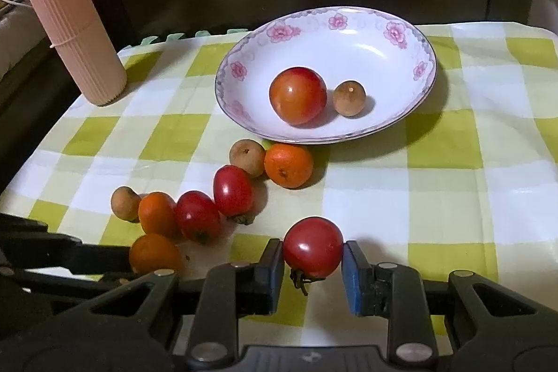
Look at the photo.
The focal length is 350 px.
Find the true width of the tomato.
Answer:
0.026 metres
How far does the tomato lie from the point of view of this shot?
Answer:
0.139 metres
